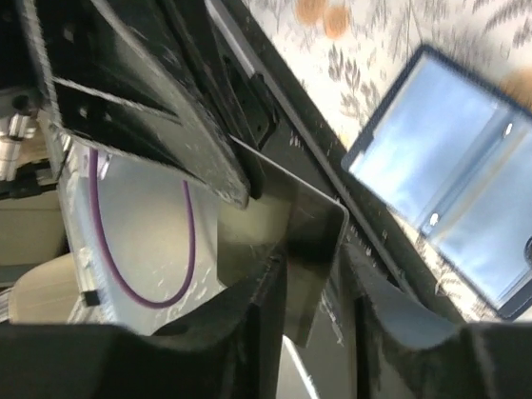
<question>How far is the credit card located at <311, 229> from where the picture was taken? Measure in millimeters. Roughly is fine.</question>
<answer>138</answer>
